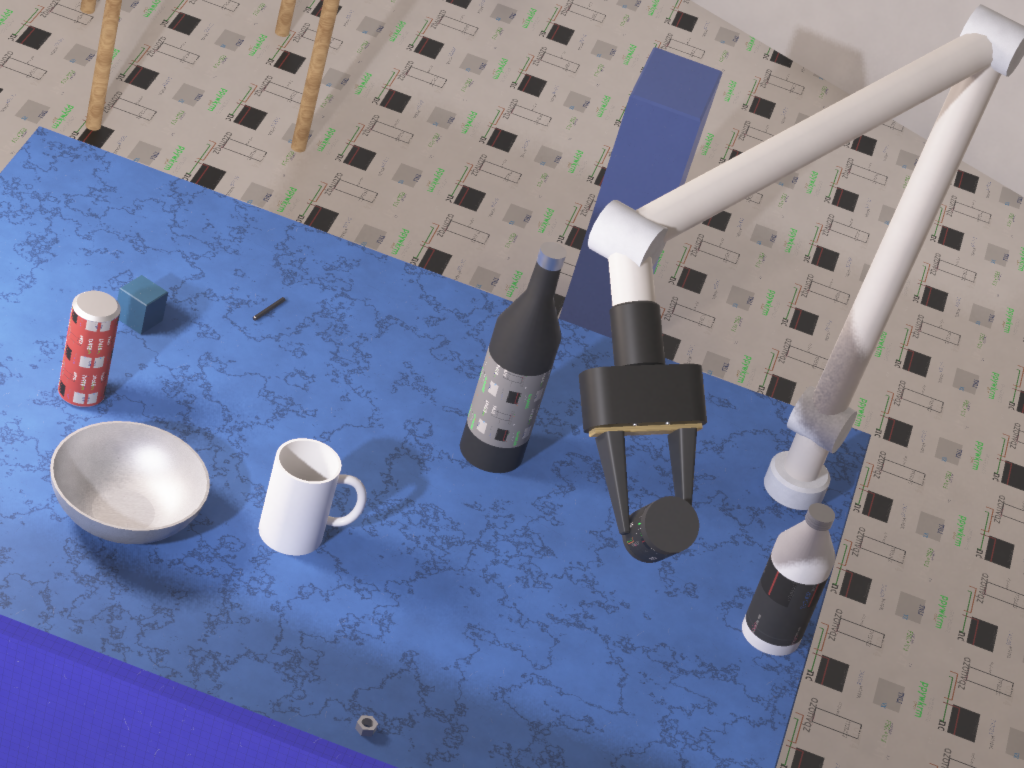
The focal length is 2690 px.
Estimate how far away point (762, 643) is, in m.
2.98
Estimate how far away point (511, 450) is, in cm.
309.5
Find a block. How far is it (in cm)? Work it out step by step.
Location: (142, 304)
Edge pixels: (119, 290), (162, 319)
Span in pixels = sqrt((162 - 119)^2 + (319 - 290)^2) = 52 px
Physical span ≈ 6.3 cm
Depth = focal length * physical span / span in pixels = 2690 * 6.3 / 52 = 325.9 cm
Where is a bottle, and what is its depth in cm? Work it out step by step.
Location: (791, 584)
Edge pixels: (765, 566), (822, 590)
Span in pixels = sqrt((822 - 765)^2 + (590 - 566)^2) = 62 px
Physical span ≈ 6.7 cm
Depth = focal length * physical span / span in pixels = 2690 * 6.7 / 62 = 290.7 cm
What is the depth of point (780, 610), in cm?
294.9
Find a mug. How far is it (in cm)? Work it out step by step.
Location: (304, 497)
Edge pixels: (302, 554), (328, 446)
Span in pixels = sqrt((328 - 302)^2 + (554 - 446)^2) = 111 px
Physical span ≈ 12.2 cm
Depth = focal length * physical span / span in pixels = 2690 * 12.2 / 111 = 295.7 cm
